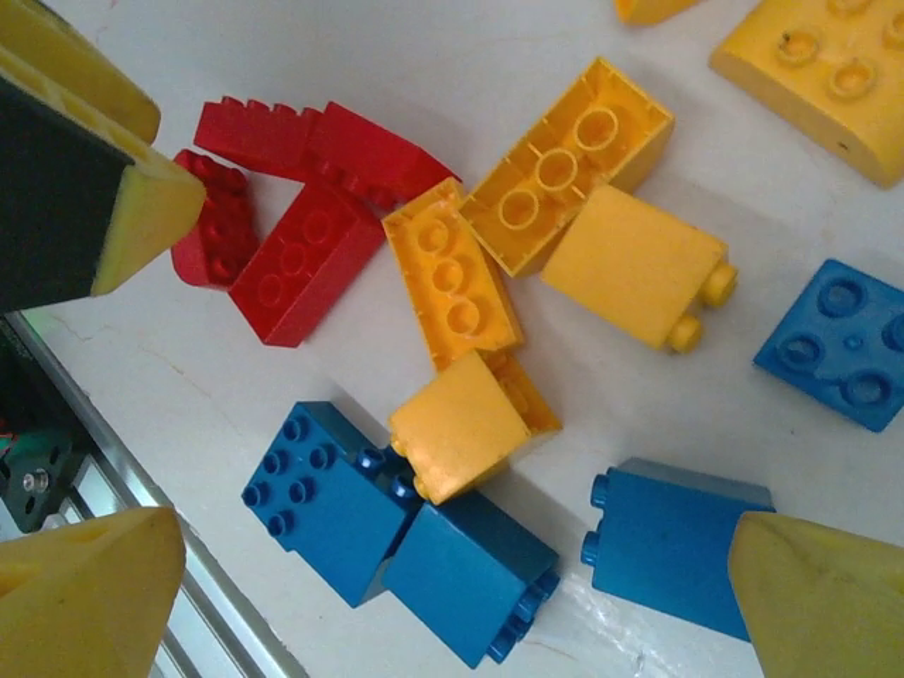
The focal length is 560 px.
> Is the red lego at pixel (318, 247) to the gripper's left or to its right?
left
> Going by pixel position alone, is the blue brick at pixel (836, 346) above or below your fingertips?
above
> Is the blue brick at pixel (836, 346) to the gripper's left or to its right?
right
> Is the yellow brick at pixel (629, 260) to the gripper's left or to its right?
right
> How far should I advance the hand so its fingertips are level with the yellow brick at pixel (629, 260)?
7.2 cm
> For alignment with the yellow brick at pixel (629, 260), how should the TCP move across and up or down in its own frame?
right by 4.5 cm; up by 2.5 cm
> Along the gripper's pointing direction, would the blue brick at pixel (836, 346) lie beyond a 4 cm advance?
yes
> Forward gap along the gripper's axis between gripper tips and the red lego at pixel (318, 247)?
13.3 cm
